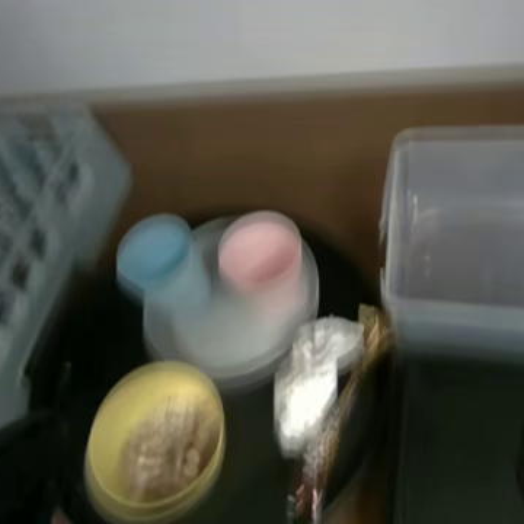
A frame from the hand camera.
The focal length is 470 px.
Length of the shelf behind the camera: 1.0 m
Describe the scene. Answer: A blurry view shows a blue cup and a pink cup on a round, pale dish, with a yellow container holding something crumpled and brownish in front of them. To the right are shiny silver and gold crumpled items and a clear plastic container. A grey, rack-like object is at the left, with a brown surface and a pale wall behind.
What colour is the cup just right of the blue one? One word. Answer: Pink
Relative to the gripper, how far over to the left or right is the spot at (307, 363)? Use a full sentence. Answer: The left-right offset of the spot at (307, 363) with respect to the end effector is 1.5 centimeters to the right.
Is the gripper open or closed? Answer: The gripper can't be made out clearly in this photo, so I can't tell.
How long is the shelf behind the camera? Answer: 1.0 m
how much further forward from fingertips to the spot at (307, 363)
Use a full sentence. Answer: Looking down the gripper's axis, the fingertips are behind the spot at (307, 363) by 26.2 centimeters.
